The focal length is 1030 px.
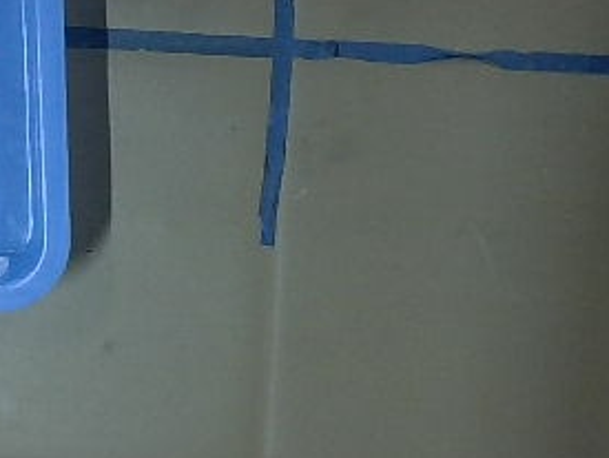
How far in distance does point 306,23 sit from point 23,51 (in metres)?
0.140

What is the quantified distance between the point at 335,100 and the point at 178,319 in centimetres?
14.0

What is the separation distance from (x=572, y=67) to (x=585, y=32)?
0.73 inches

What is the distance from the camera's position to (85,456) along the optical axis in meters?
0.551

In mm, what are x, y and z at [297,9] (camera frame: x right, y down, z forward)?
(-3, -108, 502)

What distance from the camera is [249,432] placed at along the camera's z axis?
21.67 inches

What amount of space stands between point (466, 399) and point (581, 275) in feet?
0.293

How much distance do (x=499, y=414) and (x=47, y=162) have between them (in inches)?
10.58

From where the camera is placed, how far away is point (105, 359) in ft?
1.768

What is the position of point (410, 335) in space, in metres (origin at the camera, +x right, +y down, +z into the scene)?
(0.056, 0.056, 0.541)

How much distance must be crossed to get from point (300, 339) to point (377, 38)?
16.1cm

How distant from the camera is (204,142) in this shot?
1.689 ft

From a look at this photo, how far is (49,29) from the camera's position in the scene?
47.1cm

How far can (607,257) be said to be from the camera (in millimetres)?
535

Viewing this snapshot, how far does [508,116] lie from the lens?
1.696 ft

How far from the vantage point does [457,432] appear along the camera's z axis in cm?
55.4

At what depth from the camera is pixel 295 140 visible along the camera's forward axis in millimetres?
516

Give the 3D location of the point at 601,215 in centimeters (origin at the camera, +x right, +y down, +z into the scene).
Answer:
(15.3, -0.7, 53.0)
